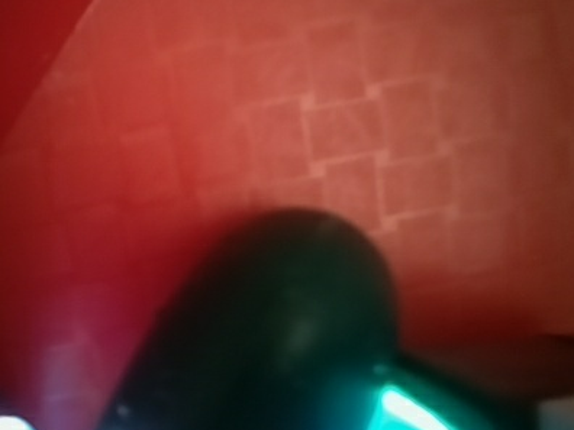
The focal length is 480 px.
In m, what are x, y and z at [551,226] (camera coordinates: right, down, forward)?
(0.045, 0.002, 0.087)

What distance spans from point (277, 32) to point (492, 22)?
0.115ft

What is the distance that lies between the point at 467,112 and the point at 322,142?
0.080ft

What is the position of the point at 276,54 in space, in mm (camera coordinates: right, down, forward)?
(-2, -25, 78)

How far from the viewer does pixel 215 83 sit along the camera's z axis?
76 millimetres

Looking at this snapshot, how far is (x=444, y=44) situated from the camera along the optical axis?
0.082 meters

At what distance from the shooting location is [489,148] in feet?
0.277

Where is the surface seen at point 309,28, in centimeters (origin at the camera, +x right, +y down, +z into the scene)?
(0.4, -2.9, 7.8)

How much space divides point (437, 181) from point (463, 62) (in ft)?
0.064

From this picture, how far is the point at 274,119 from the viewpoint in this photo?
0.078m

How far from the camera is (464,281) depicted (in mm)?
85

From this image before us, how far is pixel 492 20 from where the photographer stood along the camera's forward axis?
8.3cm

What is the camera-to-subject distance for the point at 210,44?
7.6 cm

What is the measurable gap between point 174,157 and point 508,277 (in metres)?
0.060

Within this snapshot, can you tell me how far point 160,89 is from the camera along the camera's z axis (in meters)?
0.075

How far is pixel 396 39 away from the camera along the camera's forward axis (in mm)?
81

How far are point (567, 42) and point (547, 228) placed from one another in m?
0.031
